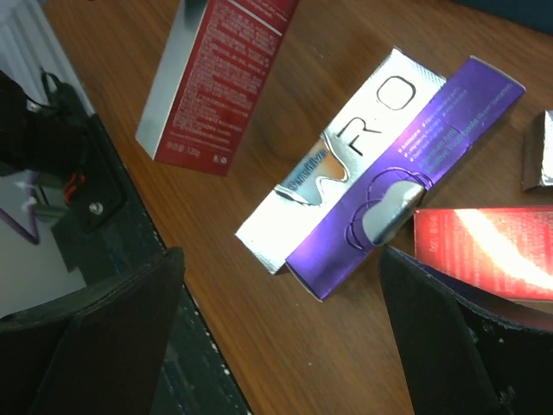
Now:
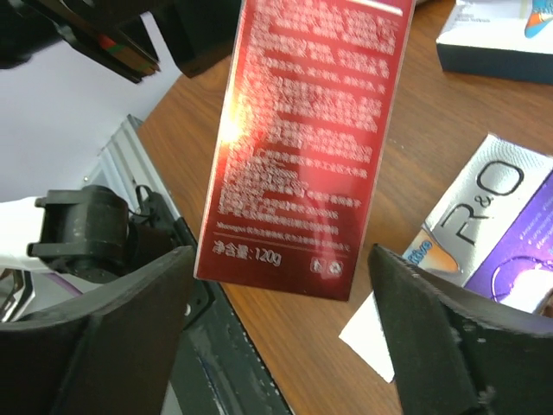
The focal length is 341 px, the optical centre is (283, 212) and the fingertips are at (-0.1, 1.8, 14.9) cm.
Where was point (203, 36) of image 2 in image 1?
out of view
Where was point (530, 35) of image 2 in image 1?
out of view
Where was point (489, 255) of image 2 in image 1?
[371, 165]
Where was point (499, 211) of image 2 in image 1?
[388, 125]
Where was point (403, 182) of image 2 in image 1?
[314, 92]
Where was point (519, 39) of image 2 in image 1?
out of view
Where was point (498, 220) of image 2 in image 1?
[385, 134]
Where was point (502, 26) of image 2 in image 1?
out of view
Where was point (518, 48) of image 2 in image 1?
out of view
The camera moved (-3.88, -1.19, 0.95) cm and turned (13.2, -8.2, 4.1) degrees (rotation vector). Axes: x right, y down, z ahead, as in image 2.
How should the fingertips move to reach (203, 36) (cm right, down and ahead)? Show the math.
Match in image 1: out of view, so can't triangulate
Depth by eye ≈ 14.8 cm
Right of the camera = (x - centre x) × depth / focal length = (203 - 283) × 14.8 / 341 = -3.5 cm
Down from the camera = (y - centre y) × depth / focal length = (36 - 212) × 14.8 / 341 = -7.6 cm
Offset = (right, down, depth) - fingertips = (-3.5, -7.6, 14.8) - (-0.1, 1.8, 14.9) = (-3.4, -9.4, -0.1) cm
Is that point where the fingertips would close? no
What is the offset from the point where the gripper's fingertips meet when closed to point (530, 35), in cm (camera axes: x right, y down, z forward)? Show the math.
Match in image 1: out of view, so can't triangulate
Depth by eye ≈ 24.5 cm
Right of the camera ≈ 18.0 cm
Down from the camera ≈ -13.0 cm
Offset = (right, down, depth) - fingertips = (18.0, -13.0, 24.5) - (-0.1, 1.8, 14.9) = (18.1, -14.8, 9.6) cm
Is that point where the fingertips would close? no
